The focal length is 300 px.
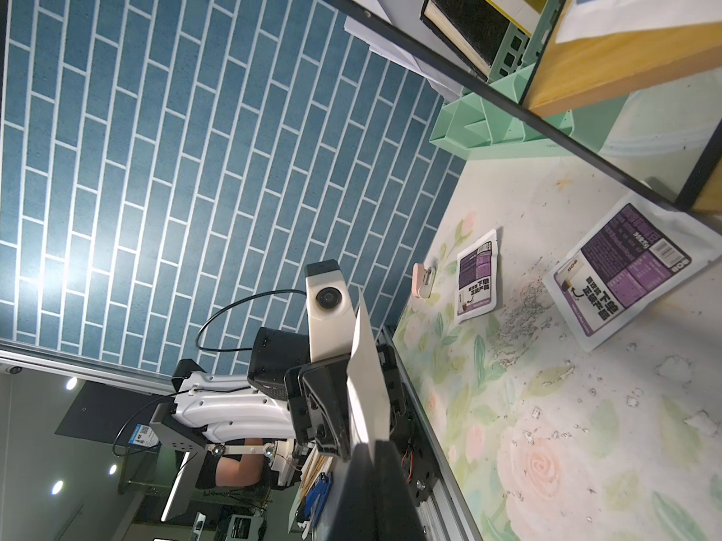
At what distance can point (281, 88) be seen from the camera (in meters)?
0.62

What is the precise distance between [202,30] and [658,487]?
32.90 inches

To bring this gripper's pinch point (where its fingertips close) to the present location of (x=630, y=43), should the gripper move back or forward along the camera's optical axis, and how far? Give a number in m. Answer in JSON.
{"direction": "forward", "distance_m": 0.040}

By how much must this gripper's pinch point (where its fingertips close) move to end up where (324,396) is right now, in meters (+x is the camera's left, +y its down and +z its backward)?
(0.030, 0.038, -0.139)

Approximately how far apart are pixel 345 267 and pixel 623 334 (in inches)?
21.66

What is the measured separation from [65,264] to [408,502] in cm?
87.0

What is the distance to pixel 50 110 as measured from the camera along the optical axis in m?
0.58

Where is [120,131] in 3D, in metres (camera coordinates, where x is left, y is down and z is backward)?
(0.466, -0.251, -0.605)

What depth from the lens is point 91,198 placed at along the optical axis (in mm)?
628

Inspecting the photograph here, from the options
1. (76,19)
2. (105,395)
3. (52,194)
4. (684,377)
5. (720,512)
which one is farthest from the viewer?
(105,395)

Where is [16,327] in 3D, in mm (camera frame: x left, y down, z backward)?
(758, 119, -678)

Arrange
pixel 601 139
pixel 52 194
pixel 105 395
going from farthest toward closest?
pixel 105 395 > pixel 52 194 > pixel 601 139

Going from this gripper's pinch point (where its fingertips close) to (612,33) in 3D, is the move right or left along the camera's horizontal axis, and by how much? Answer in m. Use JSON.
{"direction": "right", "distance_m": 0.116}

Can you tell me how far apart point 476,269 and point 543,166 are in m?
0.16

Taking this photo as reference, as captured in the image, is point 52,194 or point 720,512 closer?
point 720,512

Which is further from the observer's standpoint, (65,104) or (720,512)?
(65,104)

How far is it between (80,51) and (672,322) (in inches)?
35.91

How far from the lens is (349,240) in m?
0.72

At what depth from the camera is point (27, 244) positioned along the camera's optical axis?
63.7 cm

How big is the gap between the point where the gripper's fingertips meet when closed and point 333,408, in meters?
0.14

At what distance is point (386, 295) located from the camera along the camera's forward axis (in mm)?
771

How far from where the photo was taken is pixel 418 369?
551 mm

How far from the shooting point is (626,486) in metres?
0.22

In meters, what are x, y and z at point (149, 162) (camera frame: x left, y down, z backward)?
(0.425, -0.200, -0.624)

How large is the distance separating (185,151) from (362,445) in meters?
0.70

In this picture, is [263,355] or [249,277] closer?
[263,355]

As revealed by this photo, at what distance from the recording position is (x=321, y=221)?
70.0cm
